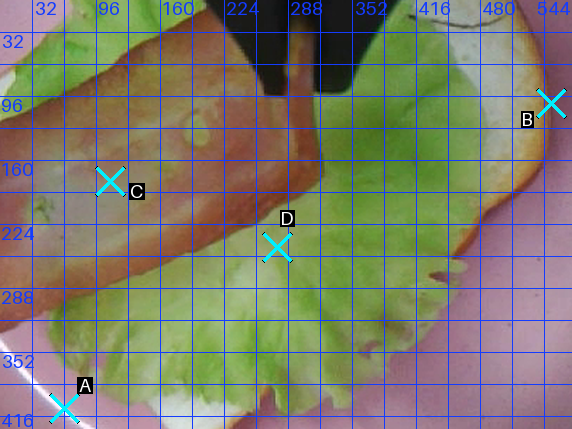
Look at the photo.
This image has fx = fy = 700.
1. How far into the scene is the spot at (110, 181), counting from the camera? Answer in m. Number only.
0.133
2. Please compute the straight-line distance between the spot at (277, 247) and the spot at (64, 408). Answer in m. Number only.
0.080
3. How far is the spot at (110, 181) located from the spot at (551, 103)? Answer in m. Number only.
0.111
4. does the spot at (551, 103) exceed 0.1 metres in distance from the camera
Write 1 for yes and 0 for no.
1
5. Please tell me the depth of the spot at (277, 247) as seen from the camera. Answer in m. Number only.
0.167
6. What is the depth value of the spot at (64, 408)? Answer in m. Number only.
0.195
